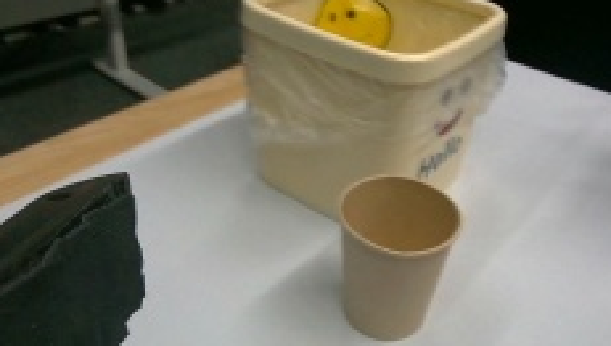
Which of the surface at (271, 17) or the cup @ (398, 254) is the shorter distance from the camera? the cup @ (398, 254)
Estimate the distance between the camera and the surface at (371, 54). 35.3 cm
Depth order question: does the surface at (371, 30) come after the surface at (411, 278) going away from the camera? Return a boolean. true
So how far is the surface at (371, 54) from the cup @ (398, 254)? 12.8 cm
